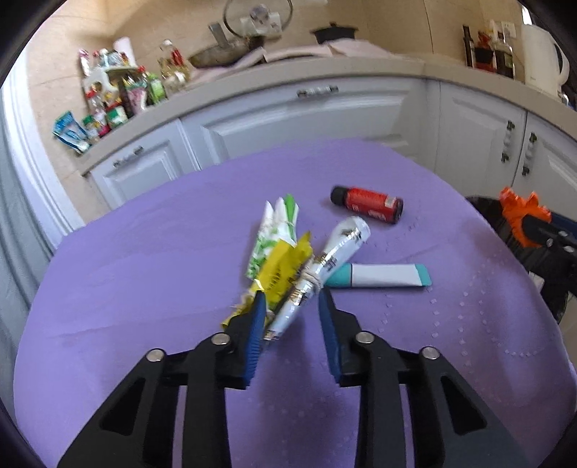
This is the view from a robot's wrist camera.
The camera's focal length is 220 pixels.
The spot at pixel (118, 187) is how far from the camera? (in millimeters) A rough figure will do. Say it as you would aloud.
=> five hundred fifty-four millimetres
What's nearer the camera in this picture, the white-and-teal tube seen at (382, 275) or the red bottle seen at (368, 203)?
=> the white-and-teal tube
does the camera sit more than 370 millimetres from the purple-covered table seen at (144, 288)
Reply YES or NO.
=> NO
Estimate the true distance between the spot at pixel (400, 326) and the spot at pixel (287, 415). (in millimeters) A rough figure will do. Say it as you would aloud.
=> eighty-six millimetres
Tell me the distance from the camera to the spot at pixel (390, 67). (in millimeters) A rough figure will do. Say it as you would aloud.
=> four hundred sixty millimetres
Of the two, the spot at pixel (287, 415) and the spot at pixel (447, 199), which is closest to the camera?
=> the spot at pixel (287, 415)
